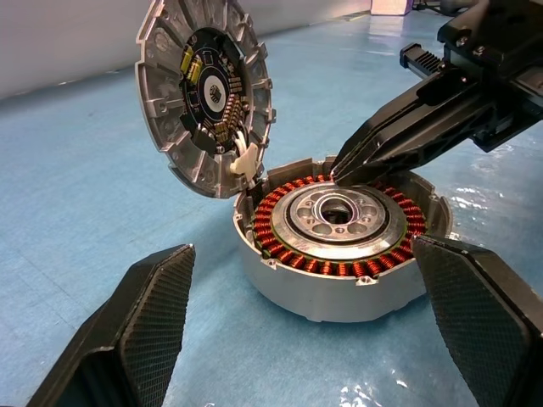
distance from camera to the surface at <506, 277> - 0.07 meters
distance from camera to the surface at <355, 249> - 0.14 meters
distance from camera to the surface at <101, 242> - 0.19 meters
